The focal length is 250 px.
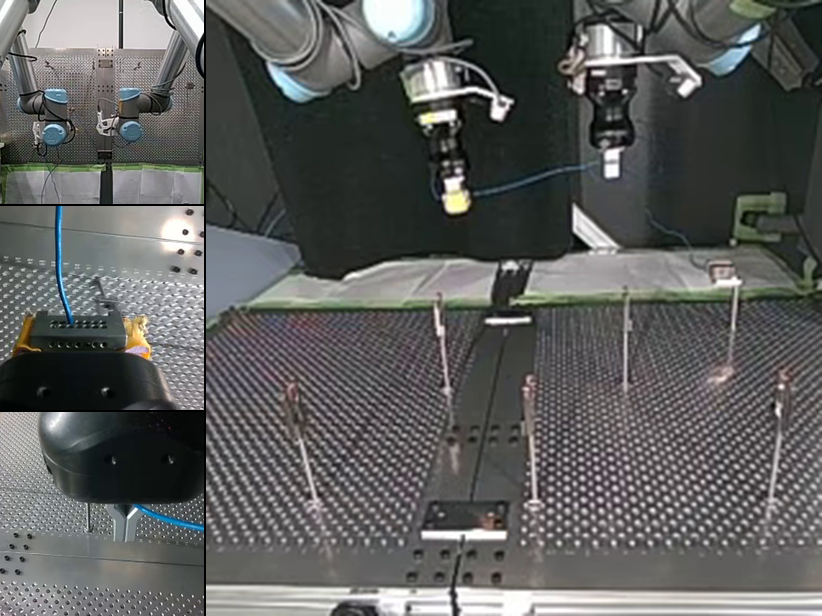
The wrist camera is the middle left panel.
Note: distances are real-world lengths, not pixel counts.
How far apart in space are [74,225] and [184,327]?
0.894 feet

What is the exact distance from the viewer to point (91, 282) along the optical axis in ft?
1.451

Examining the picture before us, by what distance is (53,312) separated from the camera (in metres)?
0.457

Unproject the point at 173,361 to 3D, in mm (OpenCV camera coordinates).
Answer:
(139, 105, 518)

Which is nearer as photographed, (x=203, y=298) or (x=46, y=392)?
(x=46, y=392)

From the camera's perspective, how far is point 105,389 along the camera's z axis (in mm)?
75

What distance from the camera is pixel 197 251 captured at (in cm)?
44.0

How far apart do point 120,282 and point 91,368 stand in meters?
0.374

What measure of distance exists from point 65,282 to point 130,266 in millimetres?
115

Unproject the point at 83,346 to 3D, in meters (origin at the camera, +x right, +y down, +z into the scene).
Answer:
(-0.009, 0.017, 0.114)

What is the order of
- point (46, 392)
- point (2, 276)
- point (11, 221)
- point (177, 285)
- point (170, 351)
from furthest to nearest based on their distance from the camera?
1. point (170, 351)
2. point (177, 285)
3. point (2, 276)
4. point (11, 221)
5. point (46, 392)

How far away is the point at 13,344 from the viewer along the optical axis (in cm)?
47.3

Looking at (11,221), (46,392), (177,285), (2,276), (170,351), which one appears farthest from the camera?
(170,351)

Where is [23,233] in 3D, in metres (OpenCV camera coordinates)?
(-0.126, -0.120, 0.401)

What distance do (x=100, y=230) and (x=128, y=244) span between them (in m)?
0.052

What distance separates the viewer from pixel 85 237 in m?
0.414

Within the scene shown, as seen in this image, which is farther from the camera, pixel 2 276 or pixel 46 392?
pixel 2 276

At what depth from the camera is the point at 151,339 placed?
496mm

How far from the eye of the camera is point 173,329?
492 mm

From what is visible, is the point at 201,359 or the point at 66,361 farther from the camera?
the point at 201,359

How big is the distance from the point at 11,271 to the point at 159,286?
0.843 ft

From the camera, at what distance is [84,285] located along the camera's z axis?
44.3 cm

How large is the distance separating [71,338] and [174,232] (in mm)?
366
